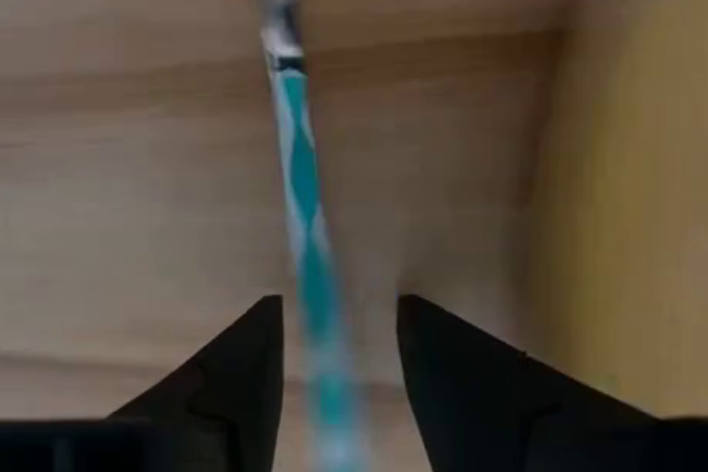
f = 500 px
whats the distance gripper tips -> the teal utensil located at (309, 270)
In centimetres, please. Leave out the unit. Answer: 1.5
